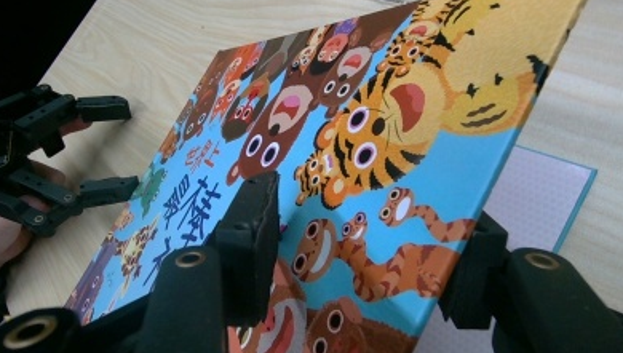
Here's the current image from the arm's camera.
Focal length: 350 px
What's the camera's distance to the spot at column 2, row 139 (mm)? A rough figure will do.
260 millimeters

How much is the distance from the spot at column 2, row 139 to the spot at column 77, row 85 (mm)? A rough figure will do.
173 millimeters

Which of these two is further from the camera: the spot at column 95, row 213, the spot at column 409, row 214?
the spot at column 95, row 213

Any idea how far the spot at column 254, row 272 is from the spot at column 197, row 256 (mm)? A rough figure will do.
12 millimeters

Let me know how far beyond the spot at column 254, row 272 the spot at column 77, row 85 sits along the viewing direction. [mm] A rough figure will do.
333 millimeters

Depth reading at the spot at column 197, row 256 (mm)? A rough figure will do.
72 millimeters

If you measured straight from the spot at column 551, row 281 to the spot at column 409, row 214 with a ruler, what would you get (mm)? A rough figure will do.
28 millimeters

